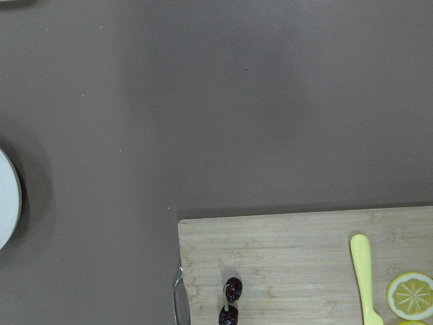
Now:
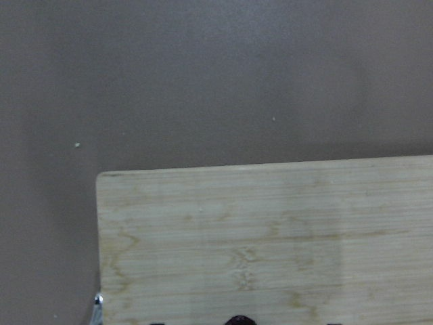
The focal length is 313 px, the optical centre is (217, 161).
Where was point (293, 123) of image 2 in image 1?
[258, 197]
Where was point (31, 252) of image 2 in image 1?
[154, 250]
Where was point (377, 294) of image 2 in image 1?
[291, 271]
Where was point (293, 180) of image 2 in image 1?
[254, 225]
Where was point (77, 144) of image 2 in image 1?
[168, 208]
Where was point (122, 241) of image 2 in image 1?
[188, 248]
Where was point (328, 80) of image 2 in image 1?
[273, 178]
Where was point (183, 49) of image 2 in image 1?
[209, 167]
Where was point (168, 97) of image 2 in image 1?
[204, 187]
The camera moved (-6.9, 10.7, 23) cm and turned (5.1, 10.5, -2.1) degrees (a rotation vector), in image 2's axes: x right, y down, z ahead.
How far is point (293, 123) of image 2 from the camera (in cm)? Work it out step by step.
Same point in image 1: (258, 197)
Lens distortion: small
With the camera's turn undone = (258, 197) rotated by (-5.1, -10.5, 2.1) degrees = (199, 226)
Parallax in y = 226 - 123 = 103 px
Pixels from centre = 226 - 161 = 65 px
Depth = (focal length × move down - pixels from centre × move ahead) / parallax = (313 × 10.7 - 65 × 23) / 103 = (3349.1 - 1495) / 103 = 1854.1 / 103 = 18.0 cm
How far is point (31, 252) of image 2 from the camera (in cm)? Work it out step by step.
Same point in image 1: (154, 250)
Lens distortion: small
With the camera's turn undone = (154, 250) rotated by (-5.1, -10.5, 2.1) degrees = (84, 284)
Parallax in x = 84 - 31 = 53 px
Pixels from centre = 84 - 217 = -133 px
Depth = (focal length × move right - pixels from centre × move ahead) / parallax = (313 × (-6.9) - (-133) × 23) / 53 = (-2159.7 - (-3059)) / 53 = 899.3 / 53 = 17.0 cm
